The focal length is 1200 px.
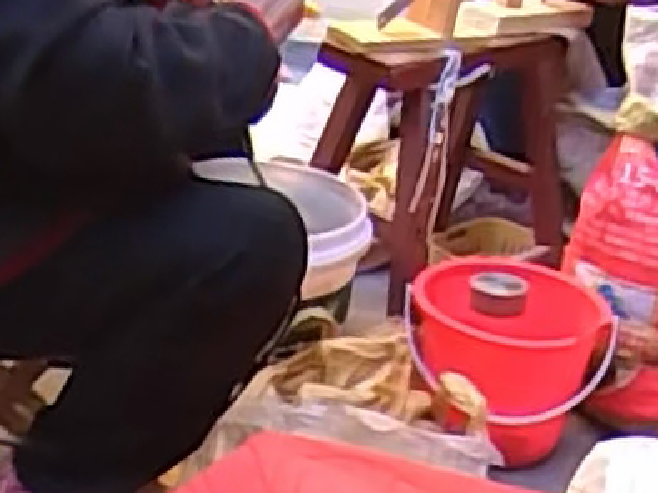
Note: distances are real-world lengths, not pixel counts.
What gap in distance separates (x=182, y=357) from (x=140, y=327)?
0.046 metres

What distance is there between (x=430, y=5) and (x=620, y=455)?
921 millimetres

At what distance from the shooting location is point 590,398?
1.392m

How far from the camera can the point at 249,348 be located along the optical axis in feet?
3.384

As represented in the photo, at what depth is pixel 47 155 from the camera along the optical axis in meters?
0.952

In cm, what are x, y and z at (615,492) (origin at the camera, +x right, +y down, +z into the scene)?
(16.0, 13.8, 67.1)

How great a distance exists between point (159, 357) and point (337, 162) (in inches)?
25.28

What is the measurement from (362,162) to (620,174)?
1.717ft

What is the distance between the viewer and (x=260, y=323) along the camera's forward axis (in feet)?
3.335

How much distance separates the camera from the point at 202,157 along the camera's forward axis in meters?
1.410

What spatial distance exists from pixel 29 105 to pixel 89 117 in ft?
0.153

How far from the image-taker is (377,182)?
1.857 m

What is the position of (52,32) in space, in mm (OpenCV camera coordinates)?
(-212, -163, 925)

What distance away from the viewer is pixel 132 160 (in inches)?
38.22

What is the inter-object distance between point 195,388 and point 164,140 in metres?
0.231

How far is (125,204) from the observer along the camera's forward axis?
97.5 cm

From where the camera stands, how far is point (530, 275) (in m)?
1.449

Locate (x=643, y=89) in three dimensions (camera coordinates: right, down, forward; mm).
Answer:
(364, -181, 1419)
